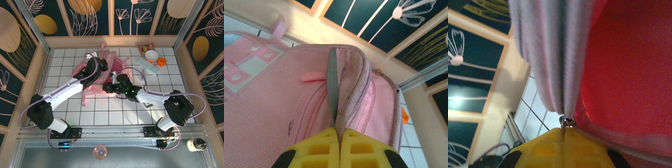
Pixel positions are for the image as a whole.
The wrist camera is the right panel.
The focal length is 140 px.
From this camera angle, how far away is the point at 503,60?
575 mm

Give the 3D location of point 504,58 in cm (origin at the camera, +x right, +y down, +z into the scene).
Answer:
(-23.0, -11.4, 57.6)

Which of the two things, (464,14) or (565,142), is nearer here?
(565,142)

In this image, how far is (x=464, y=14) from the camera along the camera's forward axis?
47.4cm

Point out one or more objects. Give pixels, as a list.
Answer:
- backpack (623, 70)

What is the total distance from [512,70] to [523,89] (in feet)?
0.341

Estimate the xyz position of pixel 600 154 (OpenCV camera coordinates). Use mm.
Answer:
(18, 30, 59)

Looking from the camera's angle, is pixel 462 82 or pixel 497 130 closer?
pixel 462 82

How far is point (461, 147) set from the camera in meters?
0.573

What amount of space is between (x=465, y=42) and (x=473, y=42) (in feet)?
0.087

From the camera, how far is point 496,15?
0.522 m

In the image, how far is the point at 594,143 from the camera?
2.77 inches

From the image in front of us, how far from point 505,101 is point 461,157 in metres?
0.290

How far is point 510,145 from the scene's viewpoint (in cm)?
54.1

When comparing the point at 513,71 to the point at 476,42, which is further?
the point at 513,71

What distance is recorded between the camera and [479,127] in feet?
1.952

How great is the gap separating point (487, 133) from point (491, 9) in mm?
516

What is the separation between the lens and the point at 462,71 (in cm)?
51.1
